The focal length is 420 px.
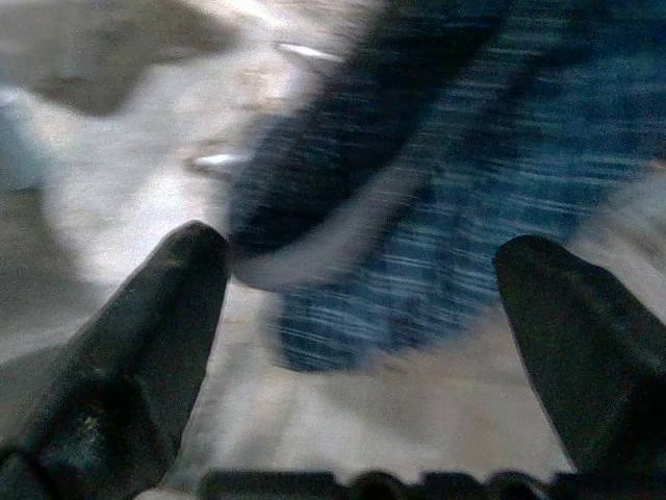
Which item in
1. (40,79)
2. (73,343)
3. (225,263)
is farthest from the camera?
(40,79)

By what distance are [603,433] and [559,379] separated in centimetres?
1.1

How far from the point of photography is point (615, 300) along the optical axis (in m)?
0.071

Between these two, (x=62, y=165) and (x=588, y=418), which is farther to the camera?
(x=62, y=165)

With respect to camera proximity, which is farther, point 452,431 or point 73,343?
point 452,431

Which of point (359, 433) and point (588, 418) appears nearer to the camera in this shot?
point (588, 418)

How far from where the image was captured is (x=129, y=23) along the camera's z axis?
2.849 ft

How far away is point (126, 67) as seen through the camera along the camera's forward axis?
2.932ft

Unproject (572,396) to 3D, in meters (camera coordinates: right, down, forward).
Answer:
(0.041, 0.026, 0.072)

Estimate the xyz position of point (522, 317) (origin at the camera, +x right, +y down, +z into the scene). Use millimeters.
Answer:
(39, 15, 87)

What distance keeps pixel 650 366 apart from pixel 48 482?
3.46 inches

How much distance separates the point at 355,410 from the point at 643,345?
0.833 metres

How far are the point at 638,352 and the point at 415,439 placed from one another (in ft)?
2.874

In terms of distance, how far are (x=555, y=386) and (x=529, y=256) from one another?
0.086 feet

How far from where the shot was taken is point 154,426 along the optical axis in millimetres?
62

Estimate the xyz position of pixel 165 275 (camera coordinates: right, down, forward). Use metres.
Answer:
(-0.029, 0.005, 0.073)

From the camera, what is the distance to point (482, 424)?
0.895m

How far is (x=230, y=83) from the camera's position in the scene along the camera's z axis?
36.90 inches

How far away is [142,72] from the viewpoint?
35.72 inches

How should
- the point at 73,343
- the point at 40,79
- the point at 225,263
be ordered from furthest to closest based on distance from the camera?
the point at 40,79
the point at 225,263
the point at 73,343

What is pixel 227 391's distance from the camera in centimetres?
77.0

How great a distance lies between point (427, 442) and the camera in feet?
2.784

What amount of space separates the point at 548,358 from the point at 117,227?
90.4cm
